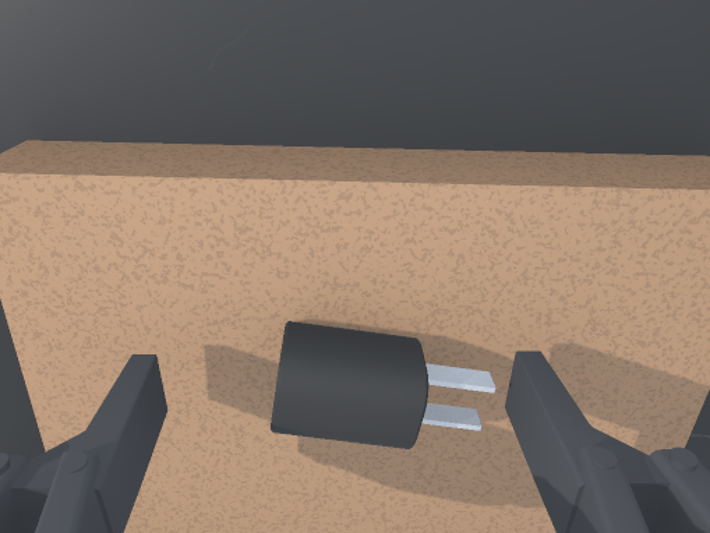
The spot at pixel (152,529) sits 181 millimetres from the camera.
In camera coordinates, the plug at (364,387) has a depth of 124 millimetres.
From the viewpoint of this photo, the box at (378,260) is 135 millimetres away.
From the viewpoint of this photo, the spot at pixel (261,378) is 151 millimetres away.
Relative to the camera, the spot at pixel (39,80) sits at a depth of 140 millimetres.
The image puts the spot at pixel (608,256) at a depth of 136 millimetres.
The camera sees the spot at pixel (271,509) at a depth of 177 millimetres.
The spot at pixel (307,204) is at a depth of 127 millimetres.
